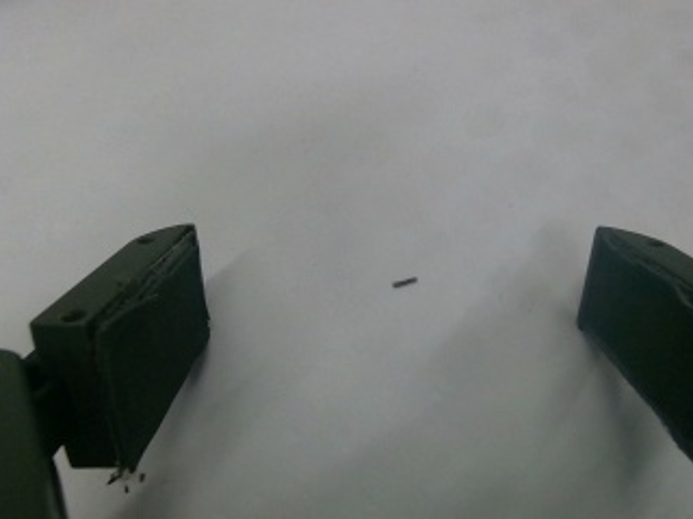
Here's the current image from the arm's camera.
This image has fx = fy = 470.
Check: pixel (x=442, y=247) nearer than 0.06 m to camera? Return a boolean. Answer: false
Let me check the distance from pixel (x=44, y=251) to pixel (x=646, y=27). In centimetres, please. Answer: ~17.8 cm
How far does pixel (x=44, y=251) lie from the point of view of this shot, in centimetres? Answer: ~11.0 cm
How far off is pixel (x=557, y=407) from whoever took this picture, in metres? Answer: ~0.094 m
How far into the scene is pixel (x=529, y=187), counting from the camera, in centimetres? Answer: ~11.6 cm
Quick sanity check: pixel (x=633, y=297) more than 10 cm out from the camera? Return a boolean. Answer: false
